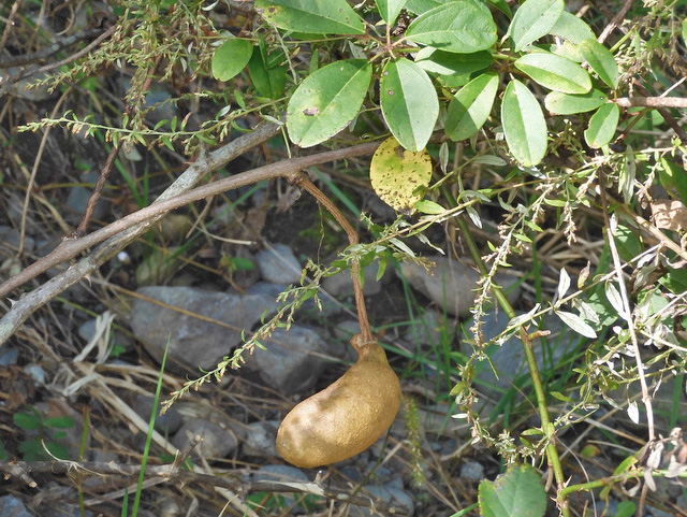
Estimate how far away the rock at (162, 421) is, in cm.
143.1
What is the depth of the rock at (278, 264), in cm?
150.0
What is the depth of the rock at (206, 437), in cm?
141.1
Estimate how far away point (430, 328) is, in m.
1.427
